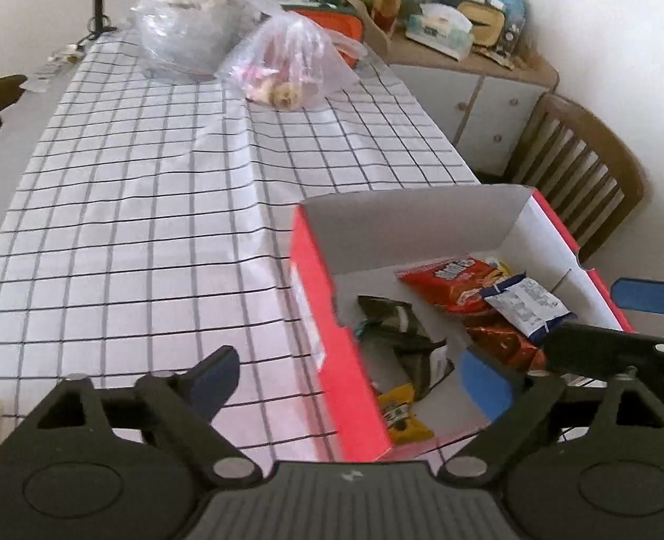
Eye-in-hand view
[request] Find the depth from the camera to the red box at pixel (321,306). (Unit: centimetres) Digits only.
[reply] 29.4
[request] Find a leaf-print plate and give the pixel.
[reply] not visible
